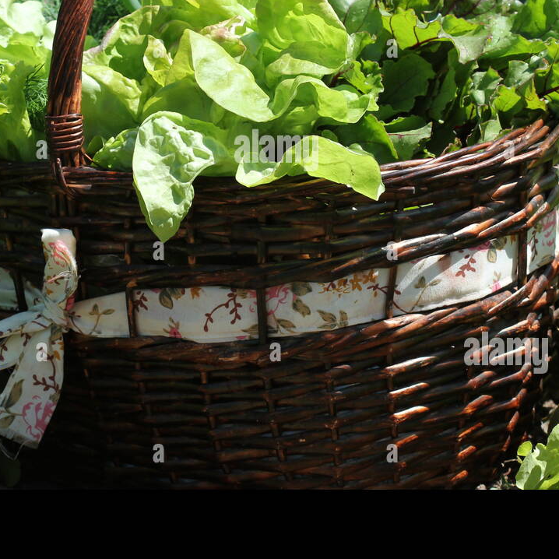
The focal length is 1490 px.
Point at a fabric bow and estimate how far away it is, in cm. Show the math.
Position in the image: (39, 346)
Edge pixels: (12, 441), (71, 232)
Span in the image = √((71 − 12)² + (441 − 232)²) = 217 px
Real span ≈ 13.4 cm
Distance = focal length × real span / span in the image = 1490 × 13.4 / 217 = 92.0 cm
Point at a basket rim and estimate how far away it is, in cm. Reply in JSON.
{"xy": [286, 185], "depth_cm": 86.0}
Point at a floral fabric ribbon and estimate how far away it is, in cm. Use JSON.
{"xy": [212, 312], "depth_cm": 89.2}
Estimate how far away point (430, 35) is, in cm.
91.9
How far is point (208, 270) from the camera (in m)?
0.880
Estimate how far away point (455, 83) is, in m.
0.927
